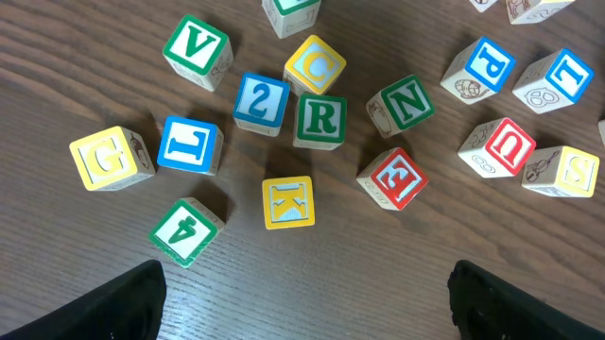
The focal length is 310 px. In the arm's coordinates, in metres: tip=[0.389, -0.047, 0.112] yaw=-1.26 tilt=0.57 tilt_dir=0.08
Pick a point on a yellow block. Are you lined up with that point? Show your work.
Yellow block: at (288, 203)
Going straight down, the gripper lands at: (278, 234)
Offset right in the picture: about 0.005 m
Offset up in the picture: about 0.023 m
Picture right, in the arm's axes = (cos(yaw), sin(yaw)) = (cos(-1.26), sin(-1.26)) = (0.306, -0.952)
Picture up, in the arm's axes = (-sin(yaw), cos(yaw)) = (0.952, 0.306)
Move = offset right * picture right + offset up * picture up = 0.005 * (0.306, -0.952) + 0.023 * (0.952, 0.306) = (0.023, 0.002) m
Goal = tip + move = (0.389, -0.047) + (0.023, 0.002) = (0.412, -0.045) m
Distance to move = sqrt(0.023^2 + 0.002^2) = 0.023 m
Lined up (within 0.02 m)? 0.023 >= 0.02, so no
